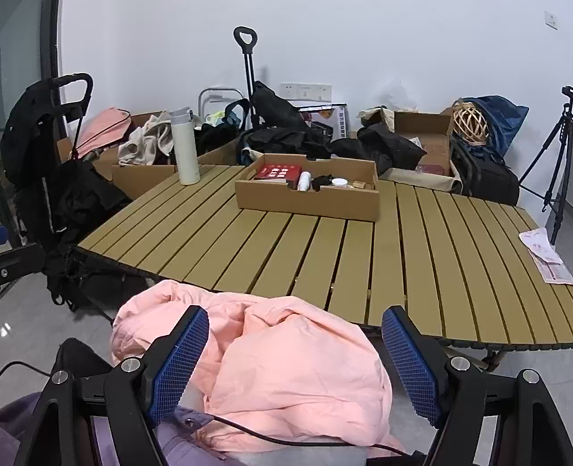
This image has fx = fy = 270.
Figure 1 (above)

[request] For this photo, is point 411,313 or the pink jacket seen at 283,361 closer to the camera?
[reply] pink jacket seen at 283,361
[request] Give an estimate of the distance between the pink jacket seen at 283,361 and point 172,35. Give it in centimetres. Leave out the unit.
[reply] 168.9
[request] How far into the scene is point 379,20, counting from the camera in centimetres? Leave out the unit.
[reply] 89.3
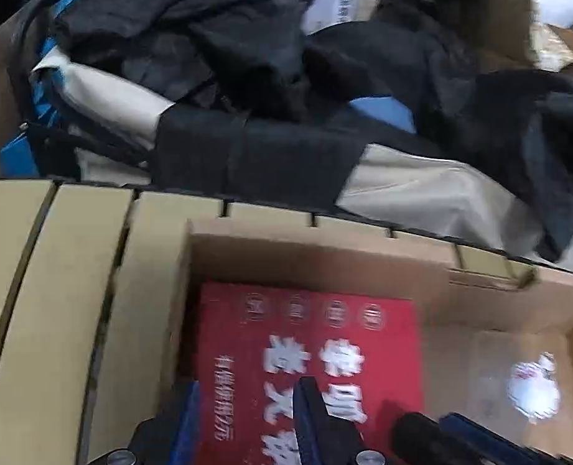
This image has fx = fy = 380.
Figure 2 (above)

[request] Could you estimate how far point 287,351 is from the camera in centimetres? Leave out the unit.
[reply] 15.6
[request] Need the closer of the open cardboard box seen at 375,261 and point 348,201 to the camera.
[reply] open cardboard box seen at 375,261
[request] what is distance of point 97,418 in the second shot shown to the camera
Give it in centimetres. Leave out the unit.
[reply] 14.9
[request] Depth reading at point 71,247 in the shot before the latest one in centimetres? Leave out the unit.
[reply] 77.2
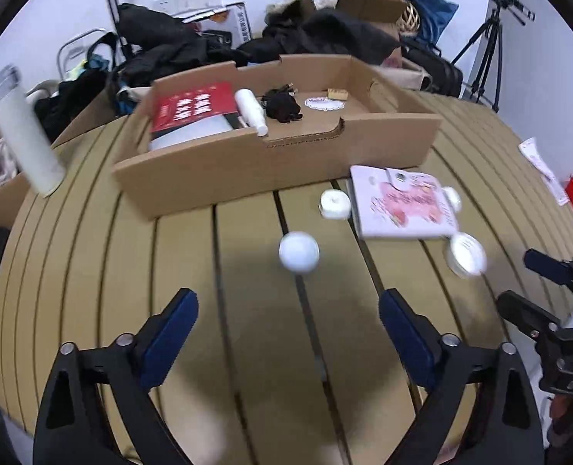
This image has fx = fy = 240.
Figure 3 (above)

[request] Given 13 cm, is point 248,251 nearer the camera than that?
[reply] no
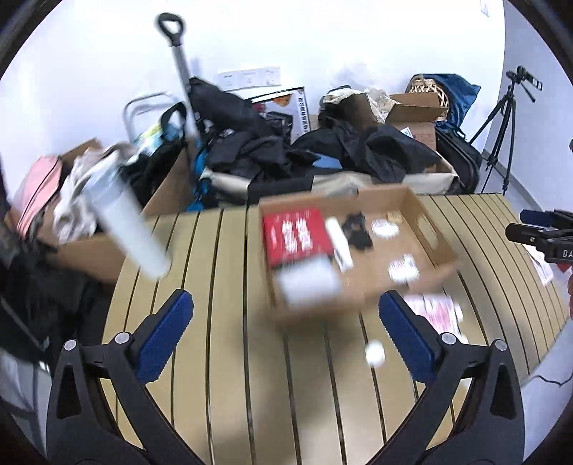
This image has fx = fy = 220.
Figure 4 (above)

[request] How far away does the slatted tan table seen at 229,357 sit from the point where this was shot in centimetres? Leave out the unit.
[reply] 26.9
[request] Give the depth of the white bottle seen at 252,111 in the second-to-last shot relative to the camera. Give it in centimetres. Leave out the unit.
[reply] 25.7
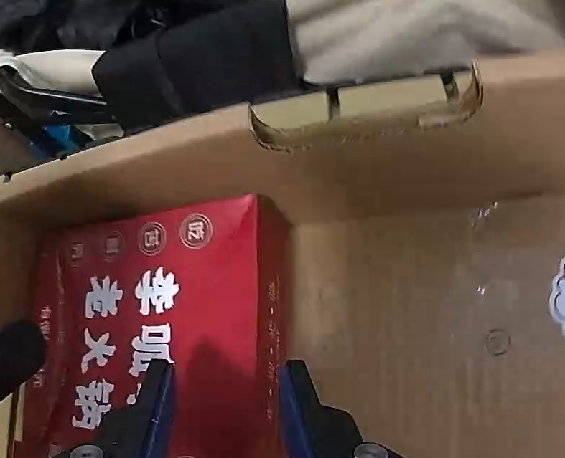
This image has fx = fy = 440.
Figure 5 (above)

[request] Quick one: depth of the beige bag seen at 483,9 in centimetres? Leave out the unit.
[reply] 20.0
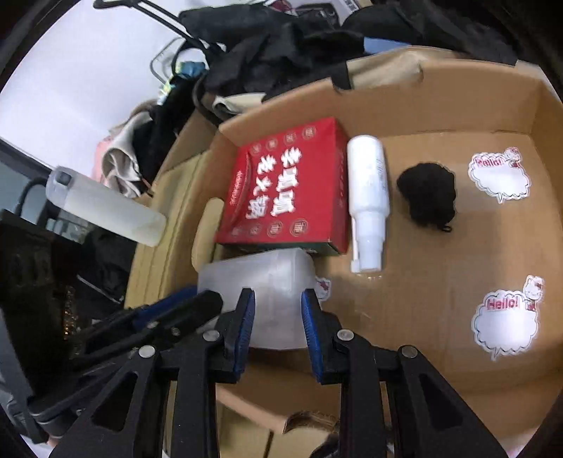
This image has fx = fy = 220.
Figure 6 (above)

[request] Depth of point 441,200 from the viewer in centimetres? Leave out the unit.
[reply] 10.2
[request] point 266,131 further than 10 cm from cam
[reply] yes
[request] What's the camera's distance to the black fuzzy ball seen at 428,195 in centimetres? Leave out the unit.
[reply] 10.7
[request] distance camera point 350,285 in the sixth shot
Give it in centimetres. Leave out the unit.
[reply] 14.0
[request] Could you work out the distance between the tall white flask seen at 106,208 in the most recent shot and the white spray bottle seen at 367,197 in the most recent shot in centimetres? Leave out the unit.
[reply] 33.7
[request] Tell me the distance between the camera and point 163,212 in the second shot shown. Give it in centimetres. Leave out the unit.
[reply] 22.9
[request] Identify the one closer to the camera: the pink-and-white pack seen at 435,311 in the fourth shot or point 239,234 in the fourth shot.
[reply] pink-and-white pack seen at 435,311 in the fourth shot
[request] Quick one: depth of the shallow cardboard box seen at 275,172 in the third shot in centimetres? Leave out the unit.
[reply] 19.6
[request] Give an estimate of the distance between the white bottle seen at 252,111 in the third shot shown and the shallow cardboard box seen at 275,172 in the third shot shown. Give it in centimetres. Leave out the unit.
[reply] 11.7
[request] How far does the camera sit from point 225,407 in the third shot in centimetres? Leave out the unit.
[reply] 12.0
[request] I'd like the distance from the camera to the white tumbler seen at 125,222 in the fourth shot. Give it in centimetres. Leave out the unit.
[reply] 26.6
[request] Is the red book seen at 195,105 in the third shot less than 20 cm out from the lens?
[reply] no
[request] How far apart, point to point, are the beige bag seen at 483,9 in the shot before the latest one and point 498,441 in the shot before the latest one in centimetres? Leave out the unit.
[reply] 20.5
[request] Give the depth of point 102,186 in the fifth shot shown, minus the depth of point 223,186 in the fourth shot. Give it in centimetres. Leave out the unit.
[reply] -40.9
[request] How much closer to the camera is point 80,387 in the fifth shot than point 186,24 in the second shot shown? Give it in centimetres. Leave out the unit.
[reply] 15.5
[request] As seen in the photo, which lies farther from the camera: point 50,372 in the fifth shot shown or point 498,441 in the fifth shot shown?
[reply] point 50,372 in the fifth shot shown
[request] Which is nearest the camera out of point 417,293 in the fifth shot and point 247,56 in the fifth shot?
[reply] point 417,293 in the fifth shot
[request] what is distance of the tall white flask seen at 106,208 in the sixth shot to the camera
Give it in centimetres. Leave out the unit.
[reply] 24.7
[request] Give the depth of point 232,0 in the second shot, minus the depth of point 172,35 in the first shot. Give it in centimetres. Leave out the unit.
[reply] -88.2
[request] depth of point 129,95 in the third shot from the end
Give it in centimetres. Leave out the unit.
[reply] 65.4
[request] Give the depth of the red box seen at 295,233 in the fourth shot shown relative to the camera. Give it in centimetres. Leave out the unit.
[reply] 37.7
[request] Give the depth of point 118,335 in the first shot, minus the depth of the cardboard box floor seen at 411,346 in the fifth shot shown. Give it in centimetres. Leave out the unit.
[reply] 14.4
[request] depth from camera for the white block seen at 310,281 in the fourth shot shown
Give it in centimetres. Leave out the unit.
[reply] 30.7
